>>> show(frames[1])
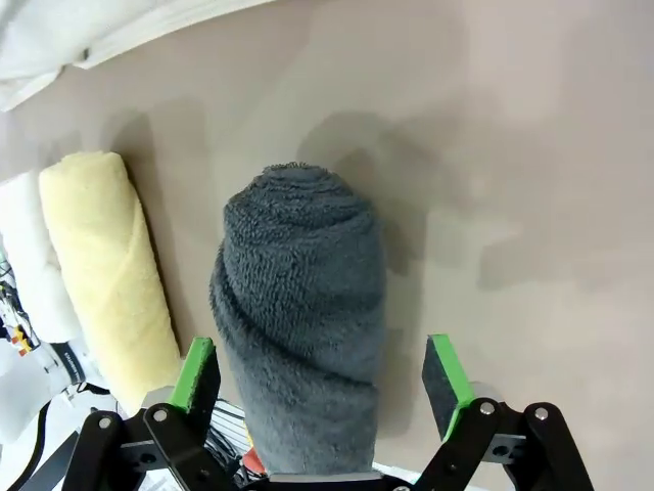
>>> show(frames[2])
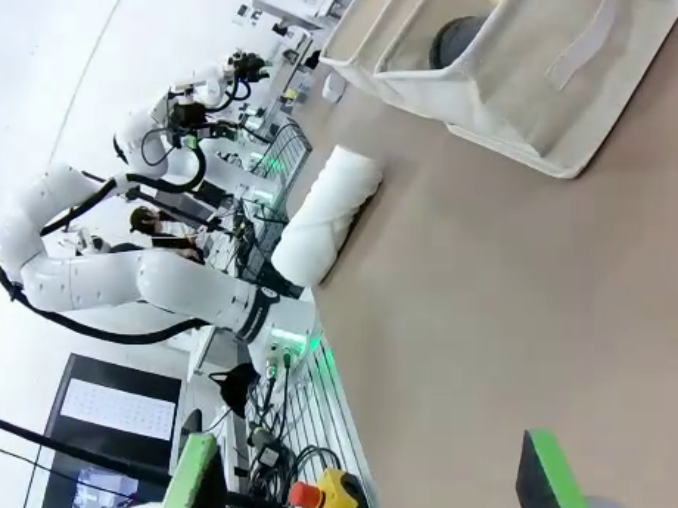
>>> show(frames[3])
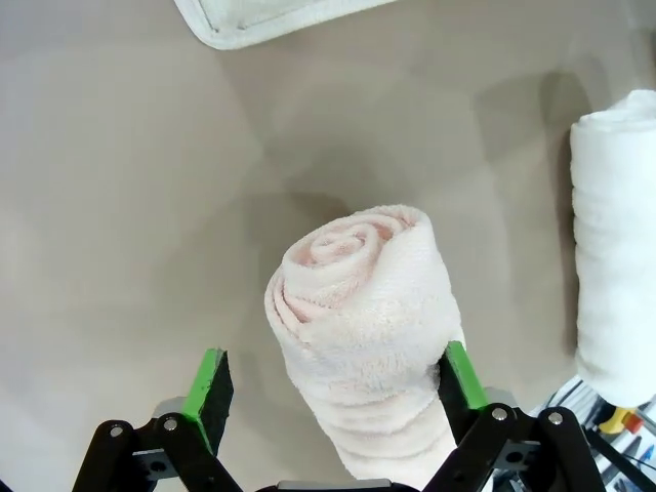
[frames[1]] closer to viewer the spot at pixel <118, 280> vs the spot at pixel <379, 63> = The spot at pixel <379, 63>
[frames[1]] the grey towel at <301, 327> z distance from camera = 14 cm
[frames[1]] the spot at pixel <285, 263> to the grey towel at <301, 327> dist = 3 cm
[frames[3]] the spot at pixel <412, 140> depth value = 17 cm
